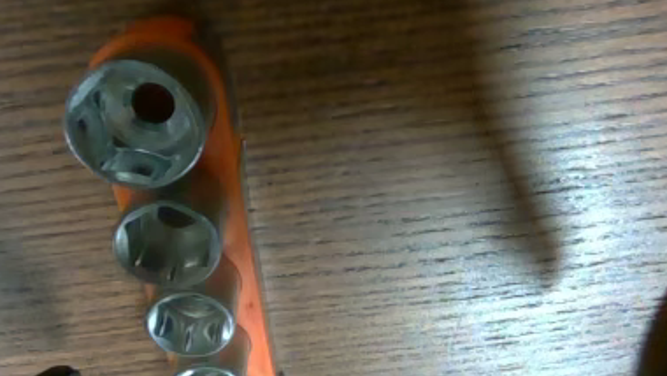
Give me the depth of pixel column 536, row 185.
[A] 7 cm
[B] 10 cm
[B] 10 cm
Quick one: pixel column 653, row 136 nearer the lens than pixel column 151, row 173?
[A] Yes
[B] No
[B] No
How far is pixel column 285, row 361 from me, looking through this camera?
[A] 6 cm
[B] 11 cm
[B] 11 cm
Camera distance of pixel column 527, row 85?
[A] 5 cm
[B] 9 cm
[B] 9 cm
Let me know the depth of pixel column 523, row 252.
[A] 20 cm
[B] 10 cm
[B] 10 cm
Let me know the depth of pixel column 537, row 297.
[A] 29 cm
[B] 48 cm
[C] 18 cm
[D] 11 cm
[D] 11 cm
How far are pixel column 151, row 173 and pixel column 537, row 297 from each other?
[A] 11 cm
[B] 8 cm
[B] 8 cm
